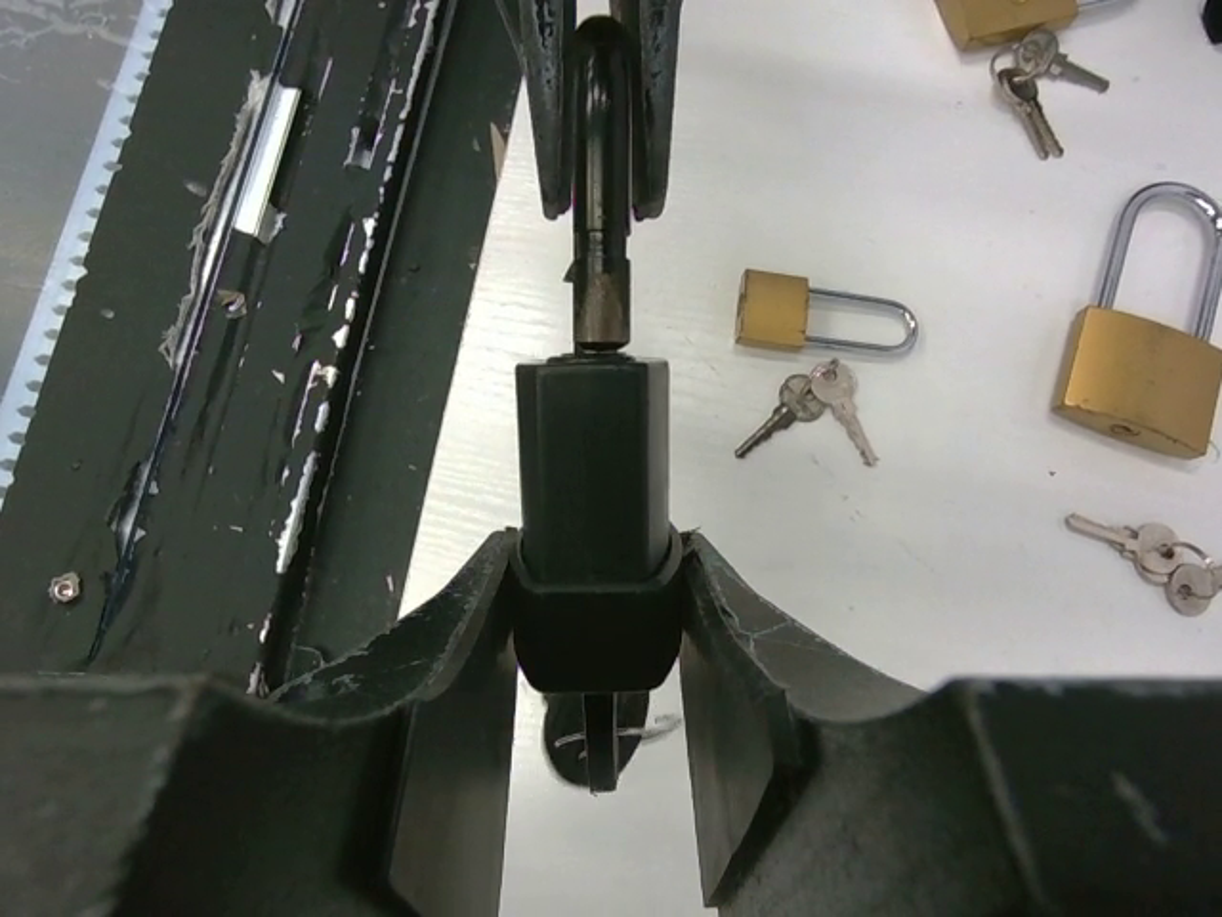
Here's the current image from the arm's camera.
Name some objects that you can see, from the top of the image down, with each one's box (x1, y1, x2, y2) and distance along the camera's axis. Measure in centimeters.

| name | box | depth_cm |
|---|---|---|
| silver key | [1014, 29, 1109, 94] | 32.3 |
| silver key | [995, 67, 1064, 160] | 32.0 |
| brass padlock | [1054, 183, 1222, 458] | 28.5 |
| brass padlock | [735, 269, 918, 355] | 29.2 |
| metal nut | [218, 290, 246, 319] | 30.2 |
| silver key | [810, 359, 878, 466] | 29.6 |
| silver key | [735, 374, 827, 458] | 29.6 |
| silver key | [1065, 514, 1180, 577] | 28.5 |
| silver key | [1165, 564, 1220, 617] | 28.2 |
| metal nut | [48, 571, 82, 604] | 27.3 |

